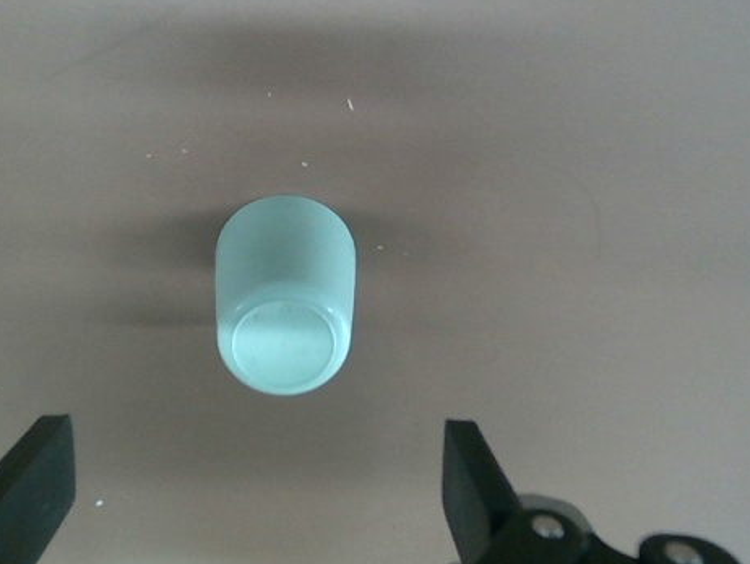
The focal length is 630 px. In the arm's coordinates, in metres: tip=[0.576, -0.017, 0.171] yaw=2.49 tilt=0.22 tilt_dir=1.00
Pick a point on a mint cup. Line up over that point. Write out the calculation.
Mint cup: pixel (284, 317)
Going straight down, the gripper lands at: (272, 262)
Gap right in the picture ~ 0.004 m
Gap up in the picture ~ -0.016 m
Picture right, in the arm's axes = (cos(yaw), sin(yaw)) = (cos(2.49), sin(2.49)) = (-0.795, 0.606)
Picture up, in the arm's axes = (-sin(yaw), cos(yaw)) = (-0.606, -0.795)
Move = gap right * picture right + gap up * picture up = 0.004 * (-0.795, 0.606) + (-0.016) * (-0.606, -0.795) = (0.007, 0.015) m
Target = tip + move = (0.576, -0.017) + (0.007, 0.015) = (0.583, -0.002) m
Distance to move = sqrt(0.007**2 + 0.015**2) = 0.017 m
Lined up before moving (within 0.02 m)? 0.017 < 0.02, so yes
